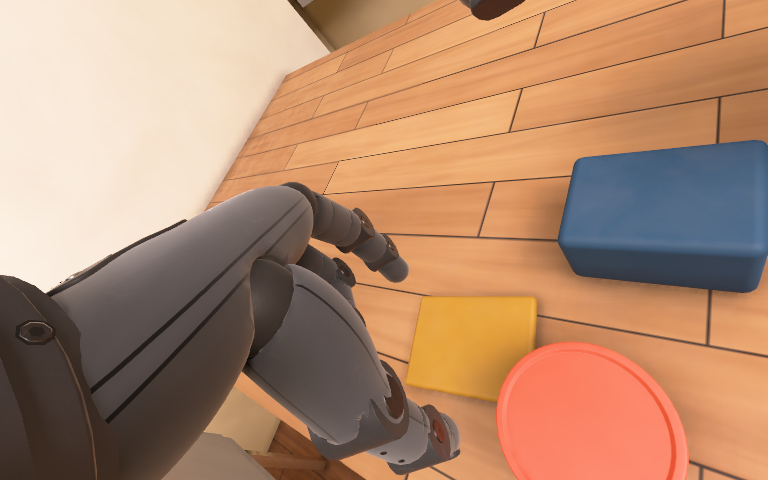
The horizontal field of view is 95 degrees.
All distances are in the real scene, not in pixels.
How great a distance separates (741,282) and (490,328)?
18.4 cm

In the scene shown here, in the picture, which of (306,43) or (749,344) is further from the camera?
(306,43)

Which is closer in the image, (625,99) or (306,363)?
(306,363)

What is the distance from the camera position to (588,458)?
211 mm

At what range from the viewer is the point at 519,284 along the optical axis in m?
0.361

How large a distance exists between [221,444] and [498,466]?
109.7cm

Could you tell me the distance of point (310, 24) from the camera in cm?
174.7

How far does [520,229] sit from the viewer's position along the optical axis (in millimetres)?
391

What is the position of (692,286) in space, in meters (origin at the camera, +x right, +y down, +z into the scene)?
(0.235, 0.035, 0.270)

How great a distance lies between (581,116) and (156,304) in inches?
18.63

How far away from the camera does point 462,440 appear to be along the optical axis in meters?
0.321

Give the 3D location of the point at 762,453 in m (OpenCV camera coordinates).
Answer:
(0.232, 0.131, 0.217)

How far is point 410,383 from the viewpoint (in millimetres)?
369

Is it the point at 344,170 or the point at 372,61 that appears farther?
the point at 372,61

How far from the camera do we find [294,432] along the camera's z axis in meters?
1.628

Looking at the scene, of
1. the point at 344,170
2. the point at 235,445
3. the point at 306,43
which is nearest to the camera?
the point at 344,170

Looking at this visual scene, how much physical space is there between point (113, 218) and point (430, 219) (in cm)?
83.4

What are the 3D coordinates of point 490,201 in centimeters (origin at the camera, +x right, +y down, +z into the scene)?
(13.0, -4.7, 43.4)

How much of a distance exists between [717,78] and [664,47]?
78 mm

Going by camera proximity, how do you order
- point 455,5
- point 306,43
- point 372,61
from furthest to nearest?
point 306,43, point 372,61, point 455,5

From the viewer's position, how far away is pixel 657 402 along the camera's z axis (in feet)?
0.671

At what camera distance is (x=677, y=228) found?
0.788ft

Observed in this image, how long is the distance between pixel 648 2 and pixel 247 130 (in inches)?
40.22
